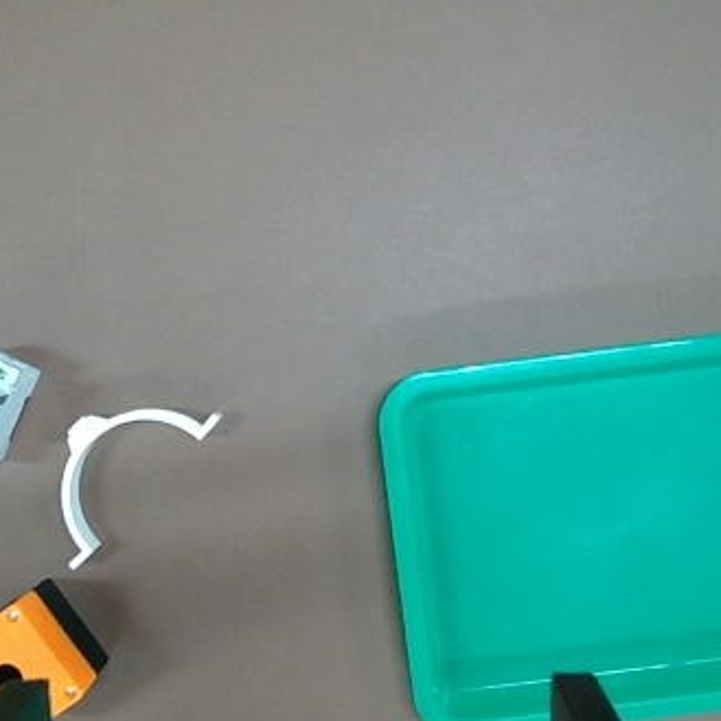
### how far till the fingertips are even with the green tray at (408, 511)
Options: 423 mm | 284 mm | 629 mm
423 mm

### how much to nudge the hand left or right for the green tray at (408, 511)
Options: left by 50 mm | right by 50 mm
right by 50 mm

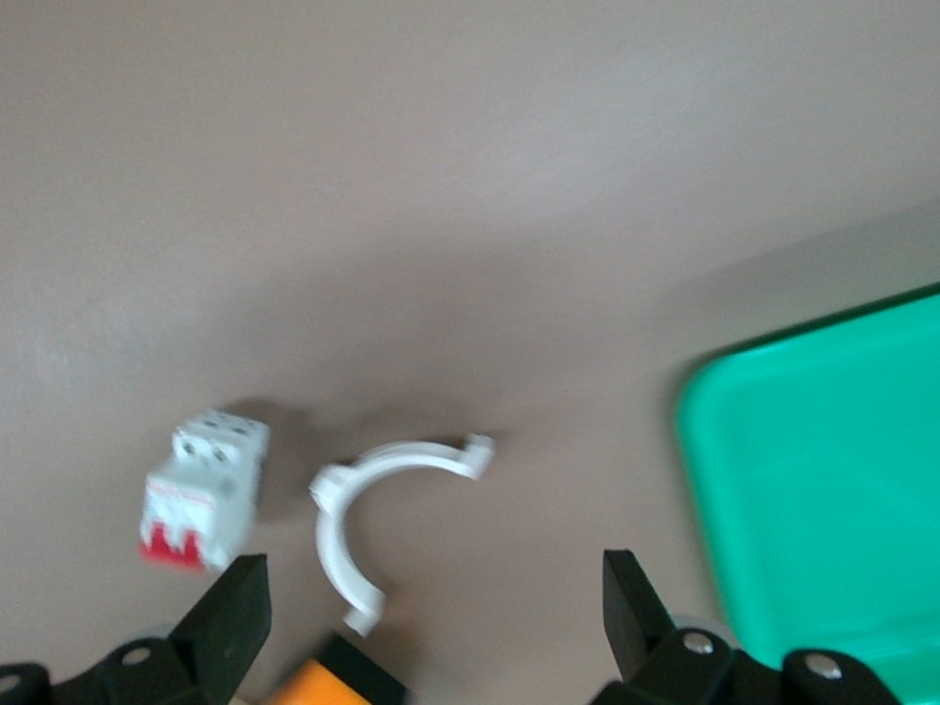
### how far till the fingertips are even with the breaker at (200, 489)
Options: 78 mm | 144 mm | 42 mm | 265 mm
144 mm

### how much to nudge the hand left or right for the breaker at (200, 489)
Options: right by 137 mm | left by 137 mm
left by 137 mm

